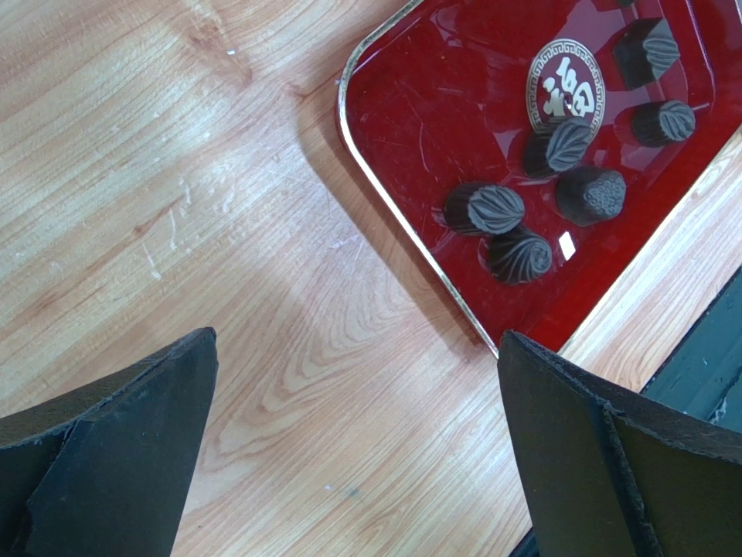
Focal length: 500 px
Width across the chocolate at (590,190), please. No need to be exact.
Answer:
Approximately 0.03 meters.
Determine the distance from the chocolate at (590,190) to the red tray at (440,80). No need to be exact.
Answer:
Approximately 0.09 meters.
